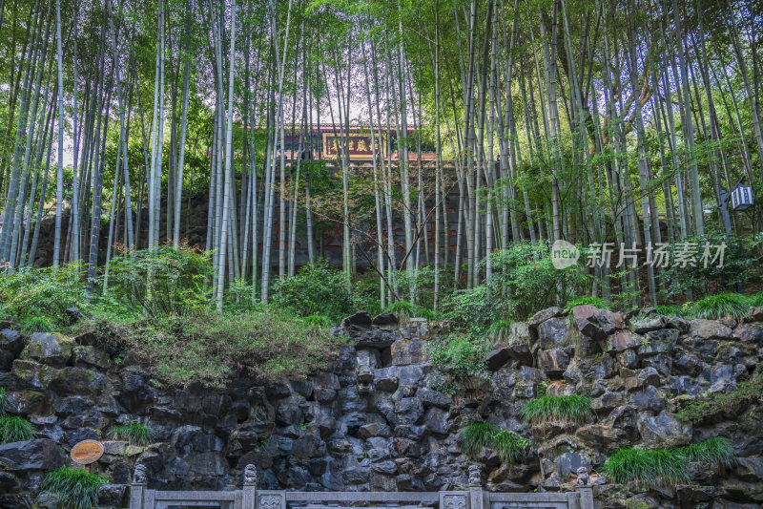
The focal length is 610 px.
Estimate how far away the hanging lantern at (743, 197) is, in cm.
657.0
